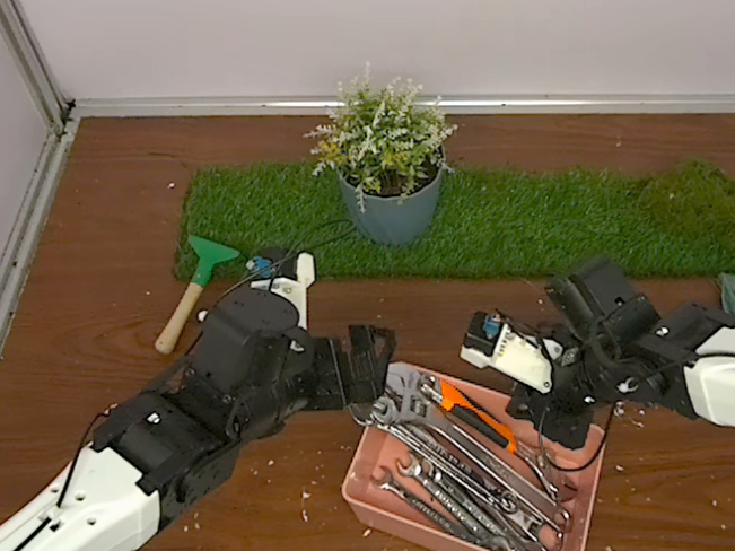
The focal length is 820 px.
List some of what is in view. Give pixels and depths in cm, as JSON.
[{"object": "potted plant in grey pot", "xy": [385, 139], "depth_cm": 94.7}]
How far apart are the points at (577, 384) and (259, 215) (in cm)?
51.8
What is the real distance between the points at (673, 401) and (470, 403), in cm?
27.4
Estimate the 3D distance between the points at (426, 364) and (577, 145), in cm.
46.1
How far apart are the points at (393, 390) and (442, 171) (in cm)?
27.2
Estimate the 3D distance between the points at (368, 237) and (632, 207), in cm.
35.2
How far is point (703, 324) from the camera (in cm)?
62.9
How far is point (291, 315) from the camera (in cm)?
62.7
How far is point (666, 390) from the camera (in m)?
0.627
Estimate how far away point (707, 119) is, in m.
1.227
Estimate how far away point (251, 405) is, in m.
0.634
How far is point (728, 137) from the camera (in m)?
1.208
